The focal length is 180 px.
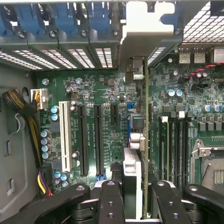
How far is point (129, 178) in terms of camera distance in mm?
119

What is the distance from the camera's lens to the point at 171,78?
0.752 feet

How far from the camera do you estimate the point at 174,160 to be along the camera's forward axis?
0.771 ft

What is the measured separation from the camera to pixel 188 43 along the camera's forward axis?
0.191 meters

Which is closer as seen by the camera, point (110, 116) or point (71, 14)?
point (71, 14)

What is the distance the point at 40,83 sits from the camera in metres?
0.234

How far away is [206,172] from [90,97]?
0.592 ft

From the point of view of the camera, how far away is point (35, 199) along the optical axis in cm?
18.7

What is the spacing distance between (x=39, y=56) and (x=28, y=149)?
0.389ft

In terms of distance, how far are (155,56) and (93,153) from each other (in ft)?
0.462

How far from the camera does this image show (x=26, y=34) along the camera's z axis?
0.400ft

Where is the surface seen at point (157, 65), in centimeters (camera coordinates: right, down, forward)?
(5.6, -5.8, 22.6)

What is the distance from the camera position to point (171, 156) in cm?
23.2

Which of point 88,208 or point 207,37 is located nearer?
point 88,208

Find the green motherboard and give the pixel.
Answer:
(103, 89)

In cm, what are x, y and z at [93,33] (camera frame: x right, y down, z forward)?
(-1.2, -5.1, 12.1)

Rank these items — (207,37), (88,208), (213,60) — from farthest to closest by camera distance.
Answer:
(213,60), (207,37), (88,208)

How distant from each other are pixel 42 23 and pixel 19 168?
15.6 centimetres
